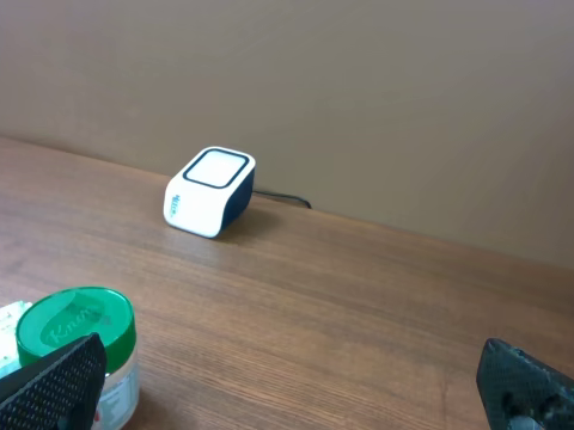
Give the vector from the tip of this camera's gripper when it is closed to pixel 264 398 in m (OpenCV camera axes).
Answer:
(-0.018, 0.111, 0.212)

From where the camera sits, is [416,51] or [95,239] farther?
[416,51]

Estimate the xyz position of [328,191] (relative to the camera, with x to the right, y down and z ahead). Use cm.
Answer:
(6.8, -3.8, 64.0)

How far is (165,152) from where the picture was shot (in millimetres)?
691

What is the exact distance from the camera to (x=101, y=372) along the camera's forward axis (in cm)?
9.4

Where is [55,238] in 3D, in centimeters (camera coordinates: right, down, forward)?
(-28.2, 2.8, 47.4)

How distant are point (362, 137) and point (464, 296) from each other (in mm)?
267

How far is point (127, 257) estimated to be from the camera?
0.457m

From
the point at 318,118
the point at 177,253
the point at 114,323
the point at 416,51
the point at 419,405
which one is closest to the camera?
the point at 114,323

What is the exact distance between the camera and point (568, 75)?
0.484 meters

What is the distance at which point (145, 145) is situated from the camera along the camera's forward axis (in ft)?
2.287

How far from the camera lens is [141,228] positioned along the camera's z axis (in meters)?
0.523

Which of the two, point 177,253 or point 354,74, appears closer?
point 177,253

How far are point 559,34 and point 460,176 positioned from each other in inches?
8.25

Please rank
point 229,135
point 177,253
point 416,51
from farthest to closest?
point 229,135 → point 416,51 → point 177,253

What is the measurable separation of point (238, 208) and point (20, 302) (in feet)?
0.933

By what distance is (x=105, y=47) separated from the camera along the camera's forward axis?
2.099ft

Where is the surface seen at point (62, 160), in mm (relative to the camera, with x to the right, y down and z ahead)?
(-404, -98, 701)

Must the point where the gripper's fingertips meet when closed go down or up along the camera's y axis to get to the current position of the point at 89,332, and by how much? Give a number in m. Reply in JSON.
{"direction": "down", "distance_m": 0.036}

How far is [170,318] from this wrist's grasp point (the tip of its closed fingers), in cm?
30.9

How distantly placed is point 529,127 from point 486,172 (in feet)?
0.264

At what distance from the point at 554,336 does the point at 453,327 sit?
119mm

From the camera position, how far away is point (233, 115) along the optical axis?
630mm

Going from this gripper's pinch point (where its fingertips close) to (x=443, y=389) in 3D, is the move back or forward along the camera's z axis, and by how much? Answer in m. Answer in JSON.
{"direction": "forward", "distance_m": 0.242}

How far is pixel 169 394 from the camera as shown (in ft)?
0.978

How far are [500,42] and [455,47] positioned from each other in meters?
0.054

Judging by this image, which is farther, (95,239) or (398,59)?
(398,59)
